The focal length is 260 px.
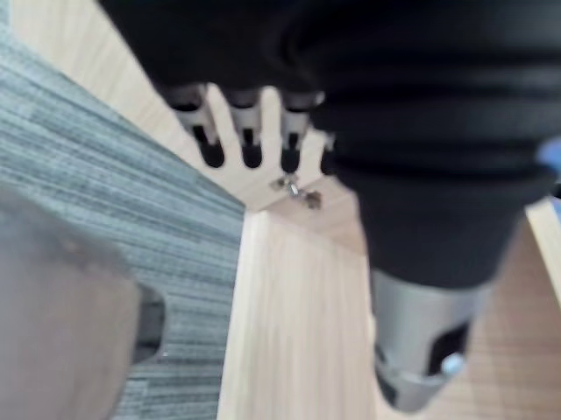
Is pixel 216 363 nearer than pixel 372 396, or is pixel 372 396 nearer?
pixel 216 363

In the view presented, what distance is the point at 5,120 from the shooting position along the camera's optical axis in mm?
346

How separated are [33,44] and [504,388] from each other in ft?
2.874

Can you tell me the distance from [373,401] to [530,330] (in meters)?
0.339

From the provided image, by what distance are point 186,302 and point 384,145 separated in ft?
1.521

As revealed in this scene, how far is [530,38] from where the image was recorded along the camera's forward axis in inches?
1.34

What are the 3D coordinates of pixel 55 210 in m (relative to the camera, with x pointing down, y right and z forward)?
(-0.007, -0.313, 0.356)

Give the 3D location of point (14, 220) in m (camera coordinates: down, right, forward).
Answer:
(0.002, -0.081, 0.078)

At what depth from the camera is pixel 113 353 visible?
0.301 ft

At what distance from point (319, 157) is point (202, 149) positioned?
259 millimetres

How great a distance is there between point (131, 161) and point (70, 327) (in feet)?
1.426

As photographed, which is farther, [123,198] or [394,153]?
[123,198]

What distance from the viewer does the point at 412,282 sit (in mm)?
47

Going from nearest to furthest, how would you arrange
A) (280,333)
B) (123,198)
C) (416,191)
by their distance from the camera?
(416,191), (123,198), (280,333)

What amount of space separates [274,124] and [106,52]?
0.218 m

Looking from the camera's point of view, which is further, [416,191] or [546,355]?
[546,355]

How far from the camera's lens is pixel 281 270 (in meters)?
0.512

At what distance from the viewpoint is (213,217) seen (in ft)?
1.721

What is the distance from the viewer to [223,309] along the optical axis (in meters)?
0.483

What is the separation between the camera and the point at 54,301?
0.077 metres

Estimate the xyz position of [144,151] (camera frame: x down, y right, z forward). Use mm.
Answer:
(-113, -252, 467)

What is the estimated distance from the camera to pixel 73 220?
14.44 inches

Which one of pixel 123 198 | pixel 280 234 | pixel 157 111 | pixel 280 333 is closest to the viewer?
pixel 157 111
